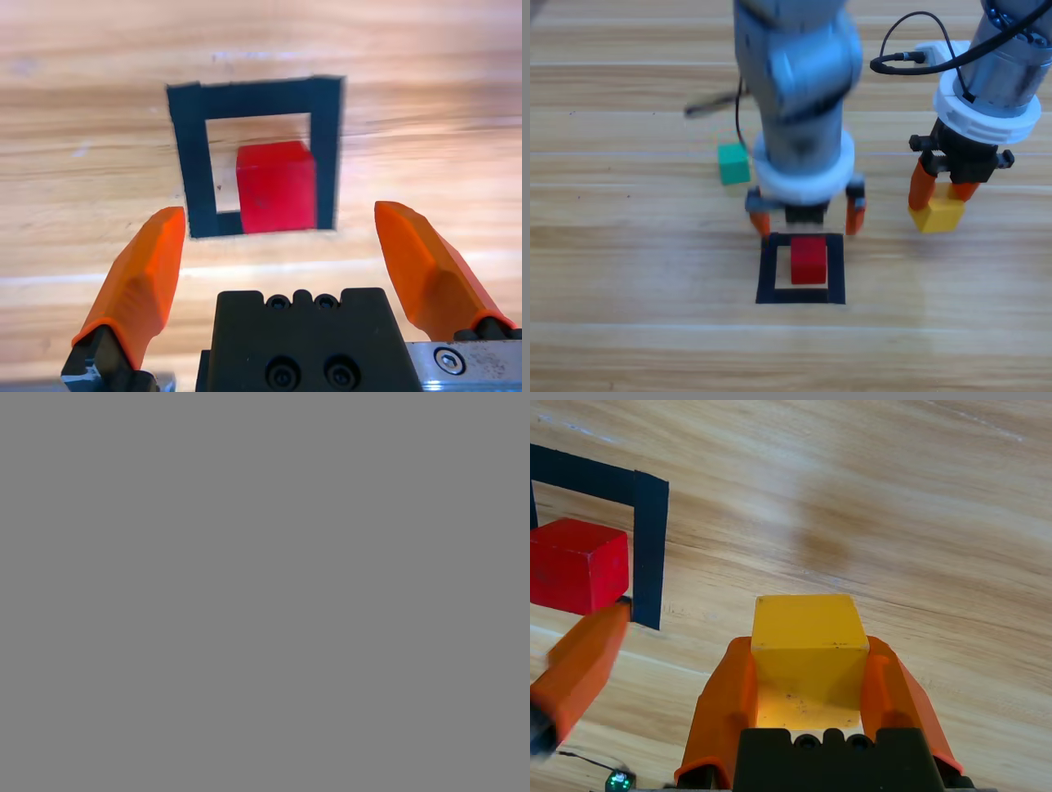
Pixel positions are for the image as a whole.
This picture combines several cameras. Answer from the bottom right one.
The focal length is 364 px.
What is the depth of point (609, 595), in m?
0.22
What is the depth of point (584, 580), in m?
0.19
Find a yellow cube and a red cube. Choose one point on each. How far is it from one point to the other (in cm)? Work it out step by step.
Yellow cube: pixel (806, 654), depth ≈ 12.8 cm
Red cube: pixel (573, 565), depth ≈ 18.9 cm
Offset across the image ≈ 12.8 cm
Depth offset = 18.9 − 12.8 = 6.1 cm
Distance = √(offset across the image² + depth offset²) = √(12.8² + 6.1²) = 14.2 cm
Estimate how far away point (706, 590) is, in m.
0.23
